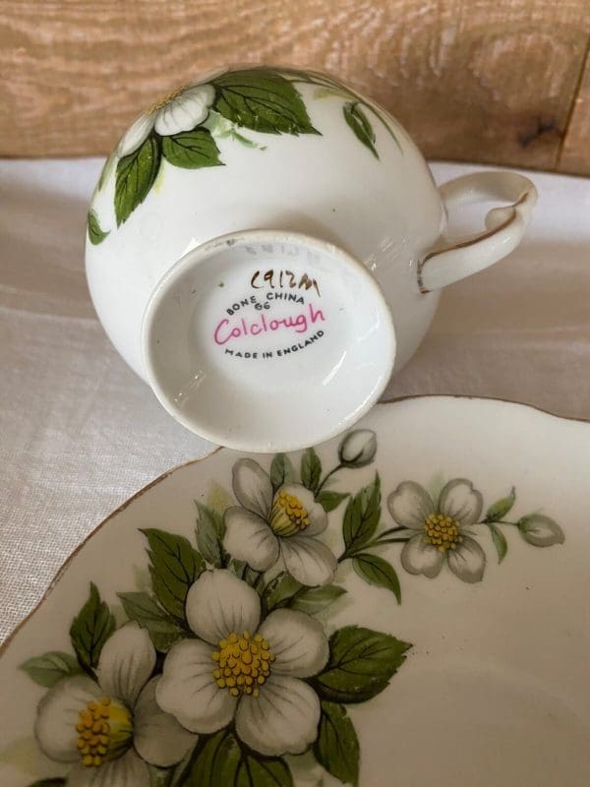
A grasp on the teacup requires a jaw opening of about 78 millimetres.
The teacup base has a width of 46 millimetres.
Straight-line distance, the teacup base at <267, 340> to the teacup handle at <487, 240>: 52 millimetres.
